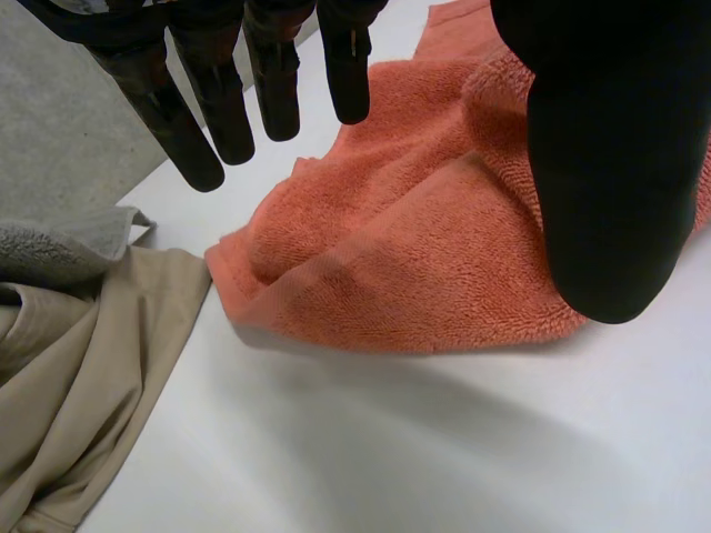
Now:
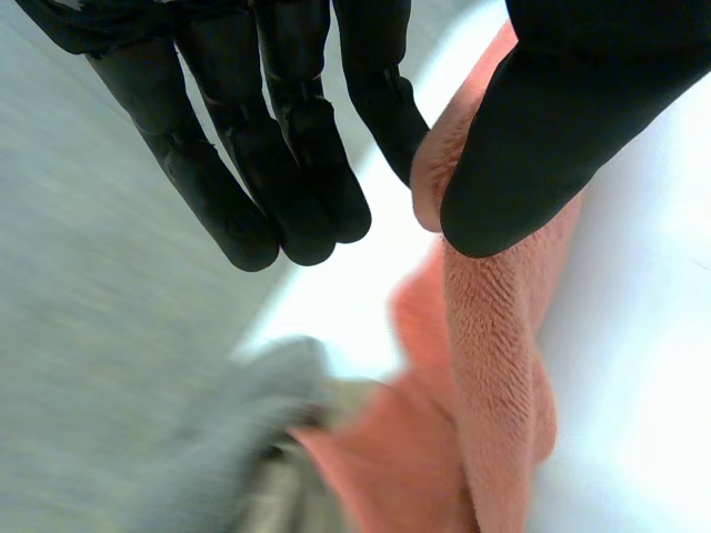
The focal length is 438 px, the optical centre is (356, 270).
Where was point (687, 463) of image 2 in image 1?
[517, 365]
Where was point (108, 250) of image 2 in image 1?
out of view
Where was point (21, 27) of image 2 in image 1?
out of view
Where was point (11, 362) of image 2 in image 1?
out of view
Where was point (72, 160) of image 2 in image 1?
out of view
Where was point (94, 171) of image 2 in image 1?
out of view
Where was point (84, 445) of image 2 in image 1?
out of view
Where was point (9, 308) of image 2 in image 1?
out of view
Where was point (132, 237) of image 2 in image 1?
out of view
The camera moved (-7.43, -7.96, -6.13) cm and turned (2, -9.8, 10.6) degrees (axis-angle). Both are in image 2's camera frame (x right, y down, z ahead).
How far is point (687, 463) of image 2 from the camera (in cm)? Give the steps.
In image 1: (517, 365)
Lens distortion: small
Without the rotation = (517, 365) rotated by (-2, 9.8, -10.6) degrees = (628, 348)
Parallax in y = 348 - 463 = -115 px
Pixels from centre = 348 - 270 = 78 px
Depth = (focal length · move down - pixels from centre · move ahead) / parallax = (438 · (-7.96) - 78 · (-6.13)) / (-115) = (-3486.48 - (-478.14)) / (-115) = -3008.34 / (-115) = 26.2 cm
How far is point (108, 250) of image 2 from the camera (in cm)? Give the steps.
In image 1: out of view, so can't triangulate
Depth by eye ≈ 57.9 cm
